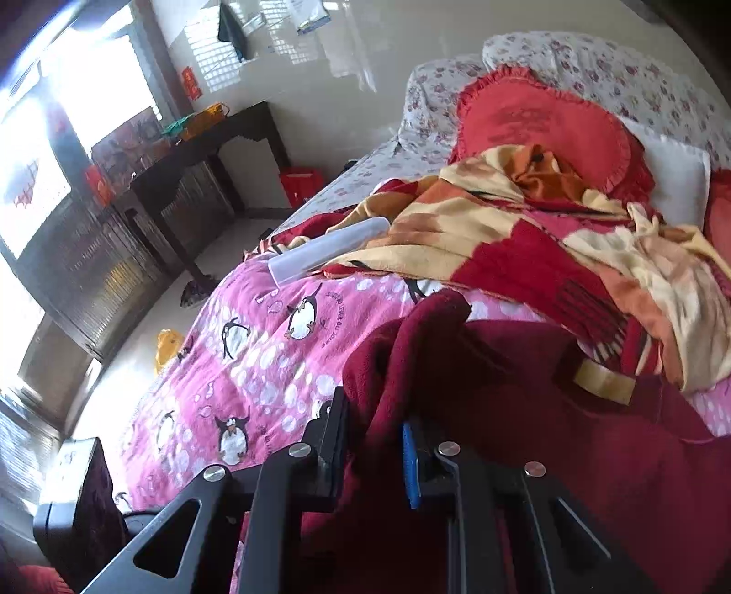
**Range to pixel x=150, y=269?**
160 centimetres

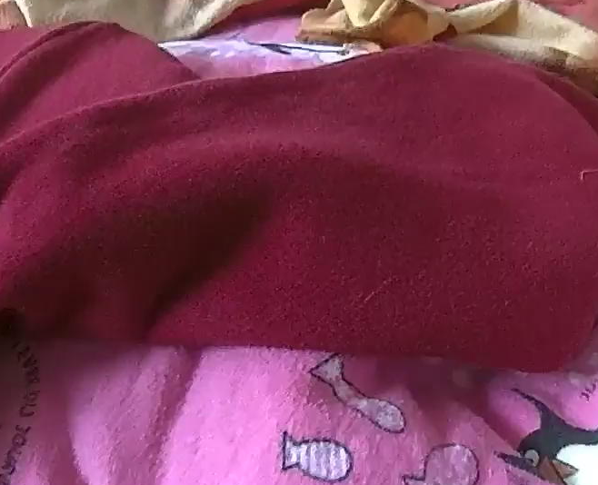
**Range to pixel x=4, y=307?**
12 centimetres

